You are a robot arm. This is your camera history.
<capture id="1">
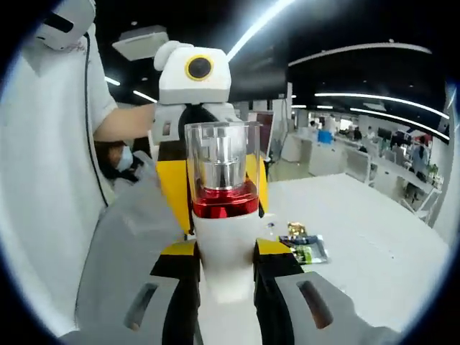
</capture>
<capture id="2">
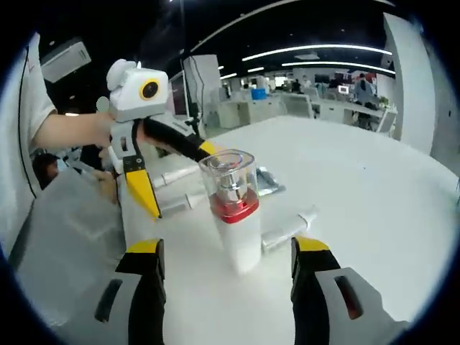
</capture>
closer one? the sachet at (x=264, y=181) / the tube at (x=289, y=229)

tube

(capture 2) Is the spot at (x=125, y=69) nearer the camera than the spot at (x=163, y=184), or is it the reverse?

spot at (x=125, y=69)

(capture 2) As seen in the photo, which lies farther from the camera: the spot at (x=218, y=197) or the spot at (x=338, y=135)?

spot at (x=338, y=135)

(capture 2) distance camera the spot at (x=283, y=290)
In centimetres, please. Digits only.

14.5

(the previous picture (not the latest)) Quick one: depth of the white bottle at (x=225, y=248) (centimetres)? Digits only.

8.2

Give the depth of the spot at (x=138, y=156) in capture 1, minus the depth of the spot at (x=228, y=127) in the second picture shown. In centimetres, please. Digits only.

-303.4

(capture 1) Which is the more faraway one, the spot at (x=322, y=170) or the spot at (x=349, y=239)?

spot at (x=322, y=170)

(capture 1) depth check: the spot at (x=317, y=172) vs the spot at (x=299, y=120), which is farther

spot at (x=299, y=120)

